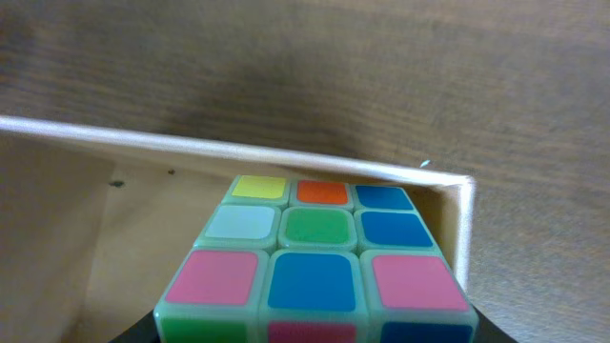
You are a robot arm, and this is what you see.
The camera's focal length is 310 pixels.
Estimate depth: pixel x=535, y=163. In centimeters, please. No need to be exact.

Pixel x=535, y=163 sits about 19 cm away.

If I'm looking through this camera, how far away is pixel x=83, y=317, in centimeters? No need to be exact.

About 20 cm.

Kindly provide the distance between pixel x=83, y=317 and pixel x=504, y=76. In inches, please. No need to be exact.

12 in or so.

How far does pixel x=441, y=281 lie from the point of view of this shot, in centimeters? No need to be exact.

The camera is 6 cm from pixel x=441, y=281.

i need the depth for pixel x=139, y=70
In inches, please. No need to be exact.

Close to 9 in.

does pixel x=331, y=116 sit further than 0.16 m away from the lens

Yes

